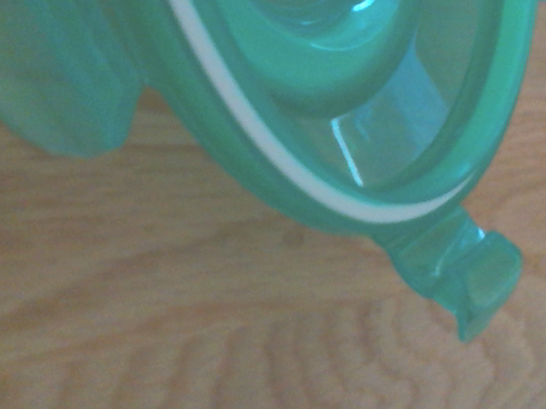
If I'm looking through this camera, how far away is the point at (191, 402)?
Depth: 0.163 m.
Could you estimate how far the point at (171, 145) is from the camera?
Roughly 0.158 m from the viewpoint.
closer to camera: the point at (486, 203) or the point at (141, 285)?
The point at (141, 285), by the look of it.
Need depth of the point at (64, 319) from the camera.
It's 0.144 m away.
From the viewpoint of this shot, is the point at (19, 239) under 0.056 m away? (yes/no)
no
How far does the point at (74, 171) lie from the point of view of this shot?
That's 0.145 m.
